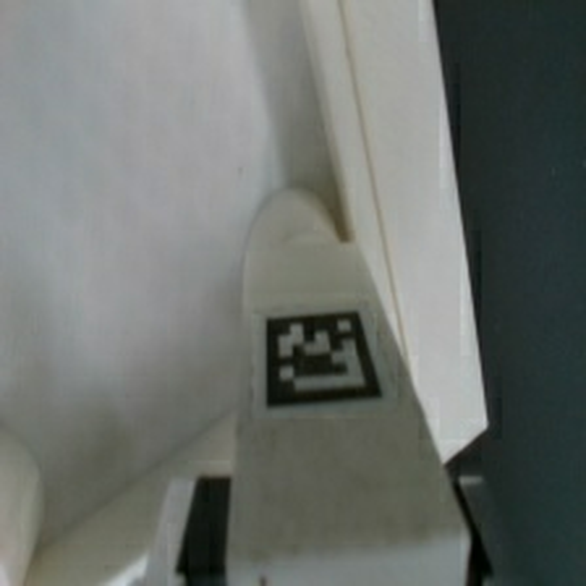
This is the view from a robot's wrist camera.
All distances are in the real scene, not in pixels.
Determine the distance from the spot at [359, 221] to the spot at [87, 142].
84 mm
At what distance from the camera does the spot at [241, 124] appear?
131 mm
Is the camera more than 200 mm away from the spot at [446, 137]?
nope
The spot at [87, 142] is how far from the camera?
127 mm
